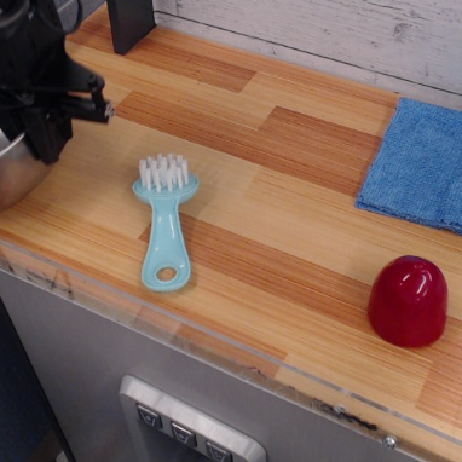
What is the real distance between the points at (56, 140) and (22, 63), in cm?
5.7
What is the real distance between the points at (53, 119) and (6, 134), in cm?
3.5
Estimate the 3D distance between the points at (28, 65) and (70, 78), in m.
0.023
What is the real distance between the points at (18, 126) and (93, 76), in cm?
6.5
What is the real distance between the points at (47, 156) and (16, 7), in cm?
10.1
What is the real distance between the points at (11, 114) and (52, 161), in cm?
3.8
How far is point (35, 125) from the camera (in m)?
0.416
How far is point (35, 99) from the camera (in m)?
0.411
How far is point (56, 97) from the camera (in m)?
0.417
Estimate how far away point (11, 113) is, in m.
0.418
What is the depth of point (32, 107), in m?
0.409
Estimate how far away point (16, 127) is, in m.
0.430
